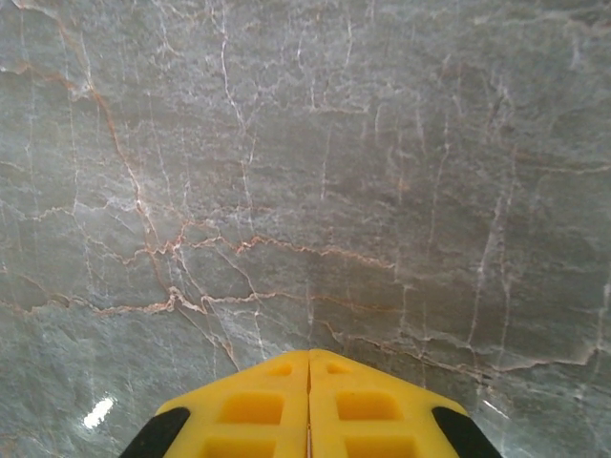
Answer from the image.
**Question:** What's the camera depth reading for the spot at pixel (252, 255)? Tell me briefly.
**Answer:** The depth is 9.9 cm.

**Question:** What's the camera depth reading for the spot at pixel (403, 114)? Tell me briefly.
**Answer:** The depth is 7.5 cm.

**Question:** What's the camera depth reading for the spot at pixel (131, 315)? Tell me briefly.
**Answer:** The depth is 12.6 cm.

